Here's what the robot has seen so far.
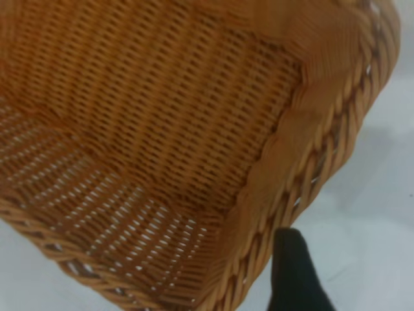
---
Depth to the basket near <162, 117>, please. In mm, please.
281 millimeters.
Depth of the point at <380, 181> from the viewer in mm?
254 millimeters.
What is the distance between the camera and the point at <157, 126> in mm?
283 millimeters.
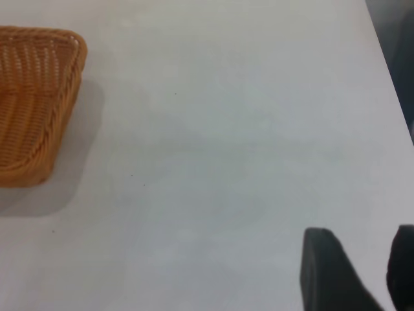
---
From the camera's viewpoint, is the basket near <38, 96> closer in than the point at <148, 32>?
Yes.
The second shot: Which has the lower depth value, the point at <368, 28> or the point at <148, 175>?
The point at <148, 175>.
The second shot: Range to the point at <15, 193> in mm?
457 millimeters.
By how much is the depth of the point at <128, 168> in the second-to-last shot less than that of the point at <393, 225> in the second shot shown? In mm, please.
161 millimeters.
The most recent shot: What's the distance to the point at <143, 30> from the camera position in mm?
604 millimeters.
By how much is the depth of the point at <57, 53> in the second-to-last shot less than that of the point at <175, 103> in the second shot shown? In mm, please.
239 millimeters.
